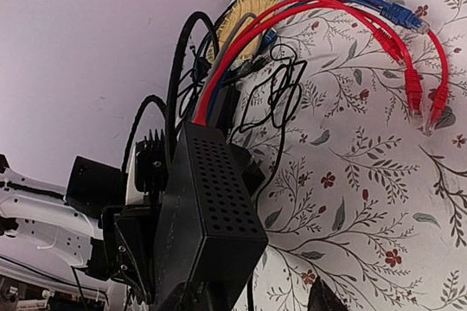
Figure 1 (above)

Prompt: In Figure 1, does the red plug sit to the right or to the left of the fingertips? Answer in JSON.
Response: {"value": "right"}

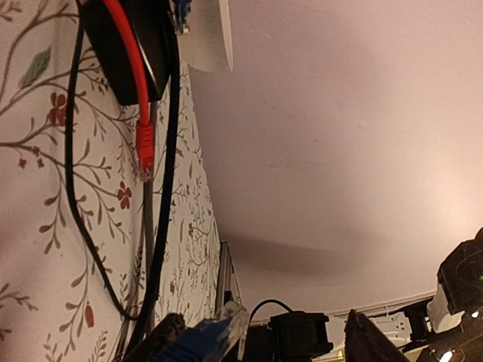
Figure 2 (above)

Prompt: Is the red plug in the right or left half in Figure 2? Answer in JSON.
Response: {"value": "left"}

